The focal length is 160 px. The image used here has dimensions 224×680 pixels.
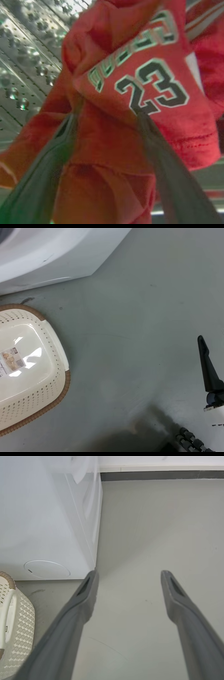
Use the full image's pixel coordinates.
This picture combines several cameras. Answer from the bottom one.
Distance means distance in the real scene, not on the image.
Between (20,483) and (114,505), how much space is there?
530 mm

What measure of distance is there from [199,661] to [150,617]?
40.5cm

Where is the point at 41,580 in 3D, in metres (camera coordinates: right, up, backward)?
(-0.225, -0.040, -0.527)

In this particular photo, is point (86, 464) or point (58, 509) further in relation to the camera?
point (86, 464)

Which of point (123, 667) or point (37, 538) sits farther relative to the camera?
point (123, 667)

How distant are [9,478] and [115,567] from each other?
0.37m

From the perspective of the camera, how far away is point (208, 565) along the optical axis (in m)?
0.51

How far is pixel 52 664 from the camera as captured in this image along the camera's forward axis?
5.8 cm

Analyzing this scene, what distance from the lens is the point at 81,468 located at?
15.15 inches

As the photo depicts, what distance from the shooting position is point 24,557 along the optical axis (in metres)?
0.39

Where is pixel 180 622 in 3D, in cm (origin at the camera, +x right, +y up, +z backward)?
(3.6, -2.9, -8.0)

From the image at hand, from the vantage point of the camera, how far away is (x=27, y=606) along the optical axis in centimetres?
39.2

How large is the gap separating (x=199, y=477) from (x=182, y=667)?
85.2 centimetres

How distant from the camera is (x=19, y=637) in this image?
1.145 feet

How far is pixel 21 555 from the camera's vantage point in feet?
1.25

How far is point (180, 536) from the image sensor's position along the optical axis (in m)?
0.58

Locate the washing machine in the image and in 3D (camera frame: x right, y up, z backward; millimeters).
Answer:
(19, 517), at (-157, 87, -281)

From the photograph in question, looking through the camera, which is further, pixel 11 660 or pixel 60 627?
pixel 11 660

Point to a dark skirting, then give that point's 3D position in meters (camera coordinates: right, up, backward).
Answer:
(166, 475), at (0.272, 0.468, -0.763)
